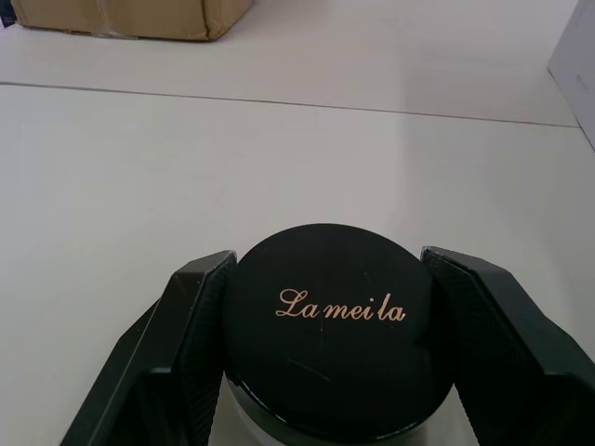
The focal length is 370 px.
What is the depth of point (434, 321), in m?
0.075
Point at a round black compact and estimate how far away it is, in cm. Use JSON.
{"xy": [337, 334], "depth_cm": 7.1}
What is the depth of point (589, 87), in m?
0.187
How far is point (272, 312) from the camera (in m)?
0.074
